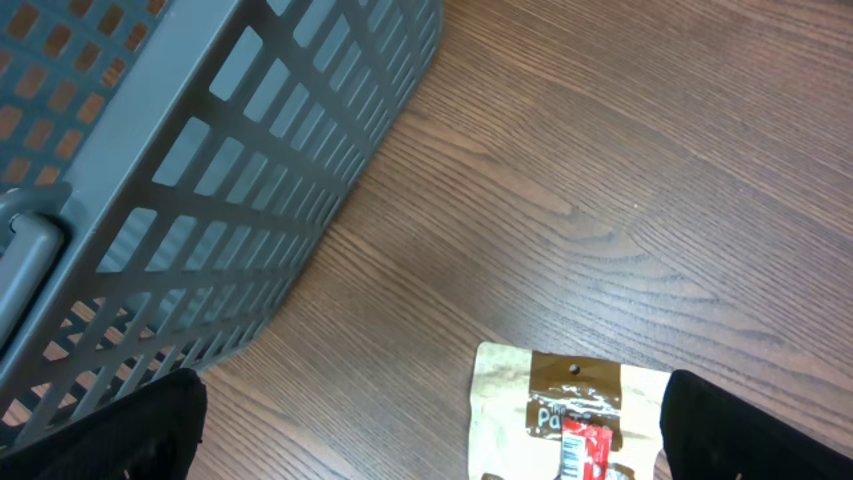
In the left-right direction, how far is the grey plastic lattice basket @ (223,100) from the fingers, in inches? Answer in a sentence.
The left/right displacement of the grey plastic lattice basket @ (223,100) relative to the tool tip is 2.8 inches to the left.
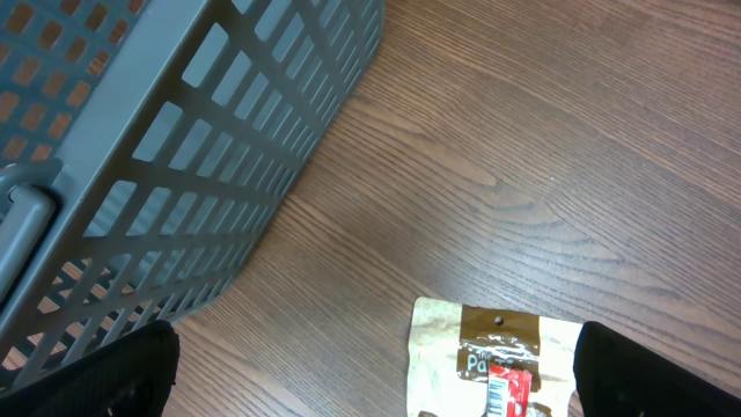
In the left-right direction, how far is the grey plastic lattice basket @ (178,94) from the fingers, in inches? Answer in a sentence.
The left/right displacement of the grey plastic lattice basket @ (178,94) relative to the tool tip is 2.9 inches to the left.
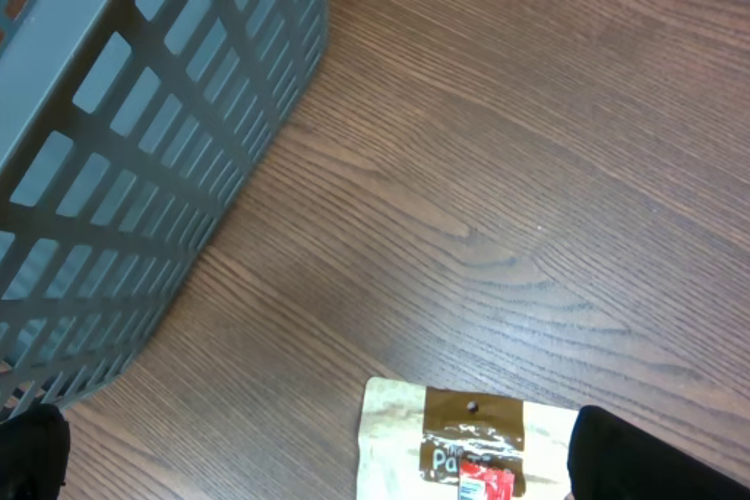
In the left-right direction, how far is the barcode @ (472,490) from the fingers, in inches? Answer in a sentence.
The left/right displacement of the barcode @ (472,490) relative to the tool tip is 4.2 inches to the right.
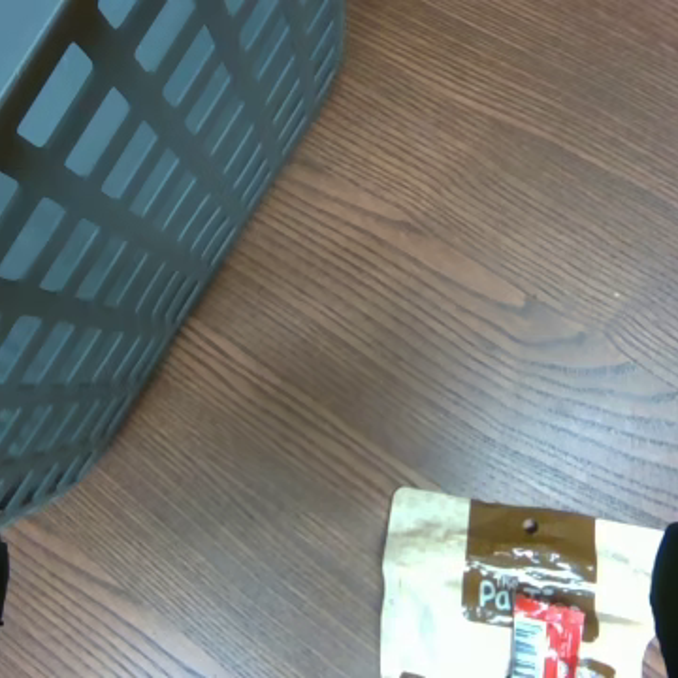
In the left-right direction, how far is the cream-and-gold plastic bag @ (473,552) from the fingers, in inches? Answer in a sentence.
The left/right displacement of the cream-and-gold plastic bag @ (473,552) relative to the tool tip is 3.3 inches to the right.
